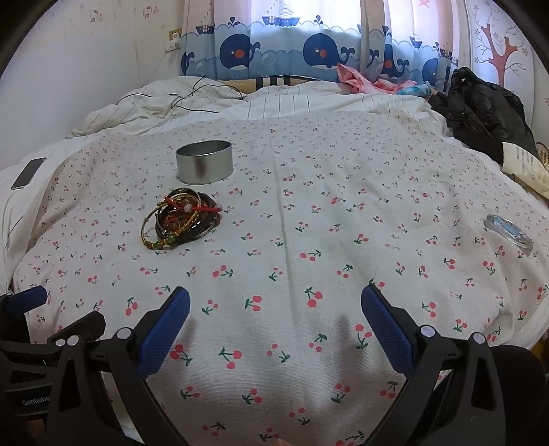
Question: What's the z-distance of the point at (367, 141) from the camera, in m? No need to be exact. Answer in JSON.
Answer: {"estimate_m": 0.42}

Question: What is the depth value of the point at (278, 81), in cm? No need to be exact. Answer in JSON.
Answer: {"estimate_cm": 95}

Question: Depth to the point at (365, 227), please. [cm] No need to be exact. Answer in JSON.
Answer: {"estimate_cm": 19}

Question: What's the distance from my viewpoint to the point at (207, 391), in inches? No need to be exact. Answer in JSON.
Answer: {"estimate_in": 4}

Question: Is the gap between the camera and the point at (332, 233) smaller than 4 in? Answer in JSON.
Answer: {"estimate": false}

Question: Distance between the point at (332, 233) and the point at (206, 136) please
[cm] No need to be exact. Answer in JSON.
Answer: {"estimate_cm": 48}

